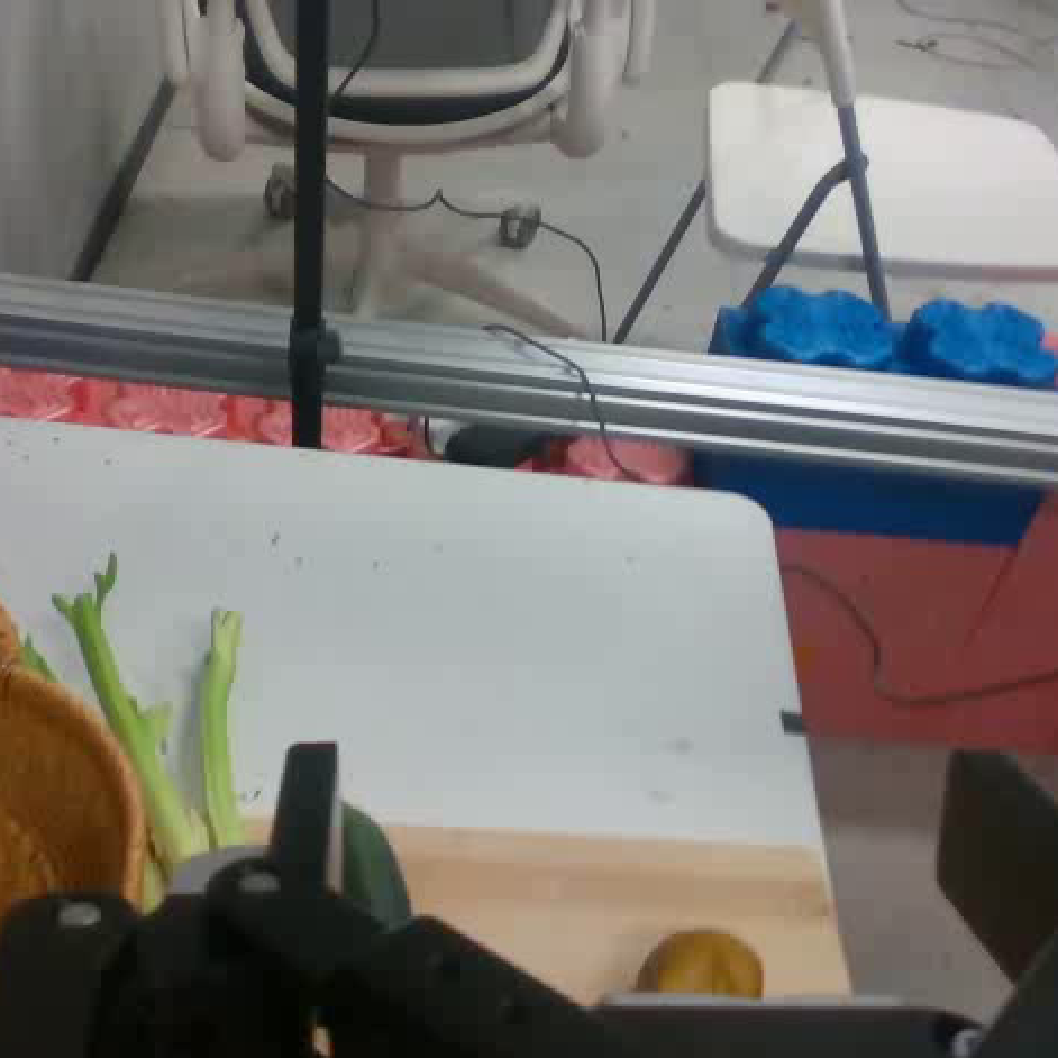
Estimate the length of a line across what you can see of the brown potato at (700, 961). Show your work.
True span ≈ 5.1 cm
Edges: (645, 958), (761, 965)
Span in pixels = √((761 - 645)² + (965 - 958)²) = 116 px
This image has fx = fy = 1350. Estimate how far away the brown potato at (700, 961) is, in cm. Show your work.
Distance from the camera = focal length · true span / span in pixels = 1350 · 5.1 / 116 = 59.4 cm
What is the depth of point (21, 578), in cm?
82.3
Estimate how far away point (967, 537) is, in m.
1.453
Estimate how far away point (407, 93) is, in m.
1.666
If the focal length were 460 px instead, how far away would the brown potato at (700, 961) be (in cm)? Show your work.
Distance from the camera = focal length · true span / span in pixels = 460 · 5.1 / 116 = 20.2 cm
